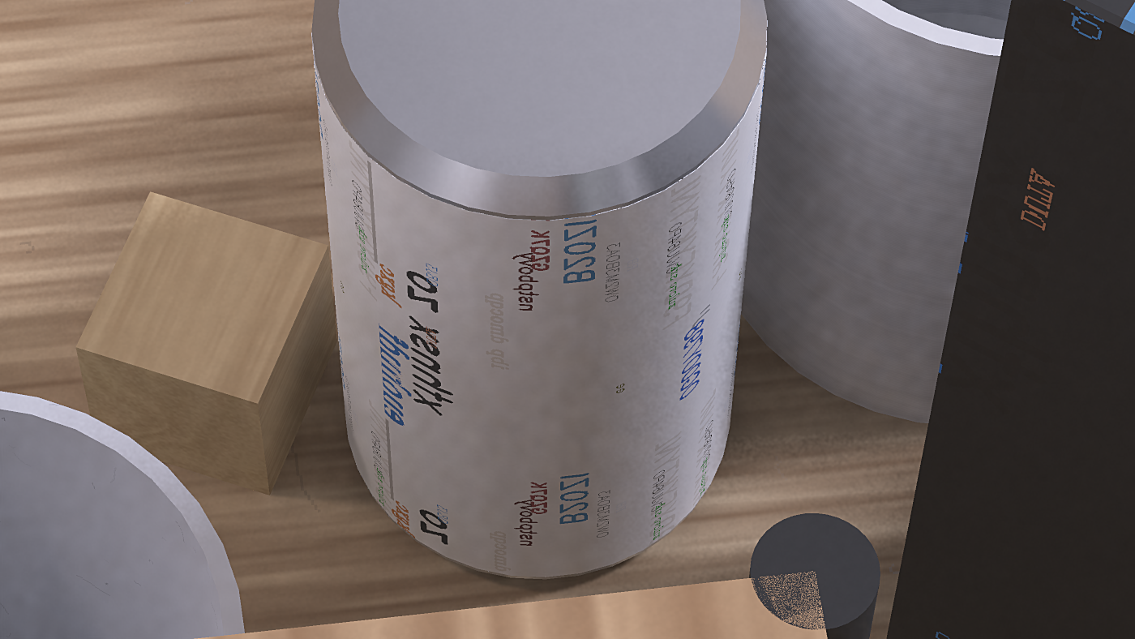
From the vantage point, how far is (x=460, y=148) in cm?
51.2

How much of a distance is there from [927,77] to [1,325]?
184 mm

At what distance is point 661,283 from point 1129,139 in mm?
131

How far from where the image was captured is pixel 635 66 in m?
0.52

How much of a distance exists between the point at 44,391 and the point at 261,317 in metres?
0.05

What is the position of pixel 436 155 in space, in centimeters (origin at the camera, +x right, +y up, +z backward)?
(-1.8, 2.3, -51.2)

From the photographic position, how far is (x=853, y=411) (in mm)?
631

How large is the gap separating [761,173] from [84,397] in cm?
12.6

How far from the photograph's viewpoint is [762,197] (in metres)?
0.60

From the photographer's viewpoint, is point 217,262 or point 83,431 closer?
point 83,431

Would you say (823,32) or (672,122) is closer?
(672,122)

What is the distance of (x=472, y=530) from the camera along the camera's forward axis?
0.60 metres

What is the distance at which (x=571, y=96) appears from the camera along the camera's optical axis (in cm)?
51.7

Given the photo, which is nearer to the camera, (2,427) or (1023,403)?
(1023,403)

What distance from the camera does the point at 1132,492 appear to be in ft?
1.57

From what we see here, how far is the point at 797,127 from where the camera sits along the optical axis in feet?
1.89

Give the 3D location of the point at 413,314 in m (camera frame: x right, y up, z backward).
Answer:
(-0.023, 0.001, -0.546)
